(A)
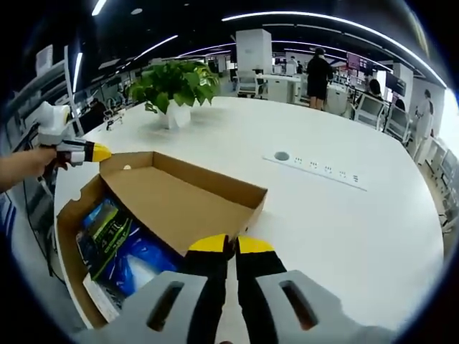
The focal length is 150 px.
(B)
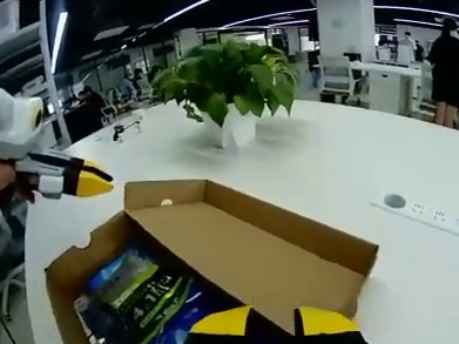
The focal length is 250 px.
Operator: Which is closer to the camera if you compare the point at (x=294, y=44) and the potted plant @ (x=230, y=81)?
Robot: The potted plant @ (x=230, y=81)
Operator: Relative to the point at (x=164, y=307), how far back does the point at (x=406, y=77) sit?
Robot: 2082 mm
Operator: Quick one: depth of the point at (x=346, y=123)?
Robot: 729 mm
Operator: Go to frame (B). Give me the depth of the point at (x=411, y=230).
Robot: 290 mm
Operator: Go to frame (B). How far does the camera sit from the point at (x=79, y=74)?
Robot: 5249 mm
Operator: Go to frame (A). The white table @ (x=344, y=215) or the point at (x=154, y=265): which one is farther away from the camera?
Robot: The white table @ (x=344, y=215)
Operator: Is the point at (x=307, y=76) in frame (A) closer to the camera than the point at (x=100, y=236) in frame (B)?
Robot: No
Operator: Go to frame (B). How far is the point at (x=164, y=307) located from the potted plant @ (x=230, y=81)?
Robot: 500 mm
